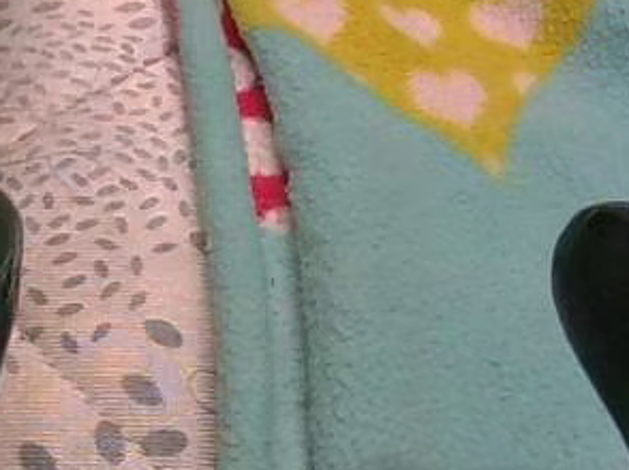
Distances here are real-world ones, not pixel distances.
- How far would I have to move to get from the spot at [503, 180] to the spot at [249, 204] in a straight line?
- Estimated: 6.0 cm.
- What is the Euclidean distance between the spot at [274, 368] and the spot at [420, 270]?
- About 3.9 cm.
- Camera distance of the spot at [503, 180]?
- Estimated at 20.4 cm.
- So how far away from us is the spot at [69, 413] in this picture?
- Looks like 15.9 cm.
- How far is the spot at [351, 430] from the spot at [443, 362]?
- About 2.4 cm.
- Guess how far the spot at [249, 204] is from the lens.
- Around 18.8 cm.
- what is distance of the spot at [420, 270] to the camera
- About 18.3 cm from the camera.
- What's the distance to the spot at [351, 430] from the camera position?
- 15.8 cm from the camera.
